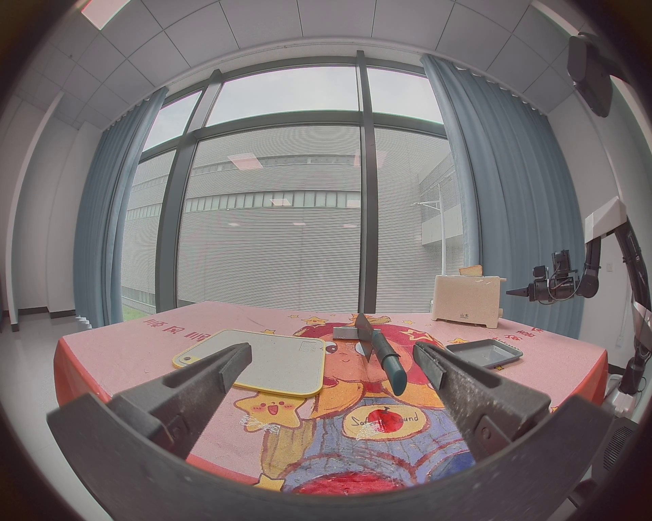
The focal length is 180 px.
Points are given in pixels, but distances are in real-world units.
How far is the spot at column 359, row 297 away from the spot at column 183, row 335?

890 millimeters.

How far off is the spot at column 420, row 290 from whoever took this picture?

1008 millimeters.

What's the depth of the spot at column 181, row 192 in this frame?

1134 millimeters.

